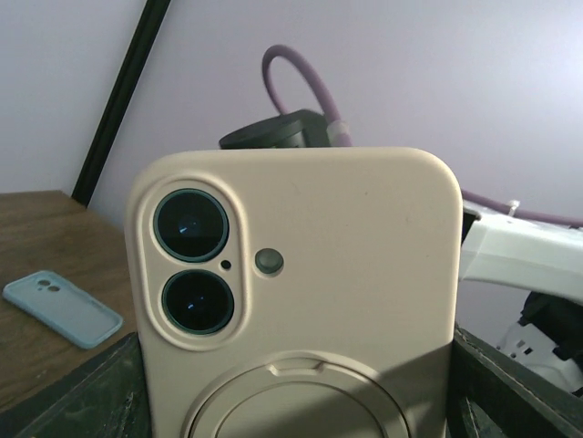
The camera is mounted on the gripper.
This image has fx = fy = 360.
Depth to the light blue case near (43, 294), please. 51.5 centimeters
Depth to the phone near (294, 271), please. 7.6 centimeters
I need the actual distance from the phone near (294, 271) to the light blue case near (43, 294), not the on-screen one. 58.0 centimeters
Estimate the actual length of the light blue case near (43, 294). 15.6 centimeters
